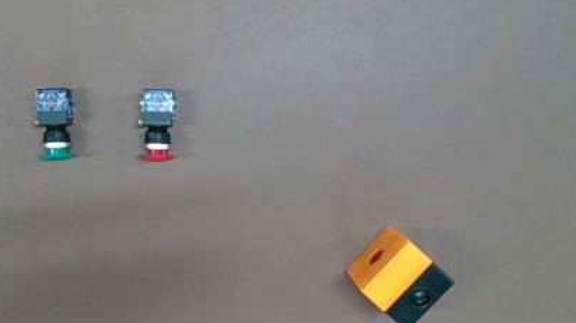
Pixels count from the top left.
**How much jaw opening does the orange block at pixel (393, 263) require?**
6.9 centimetres.

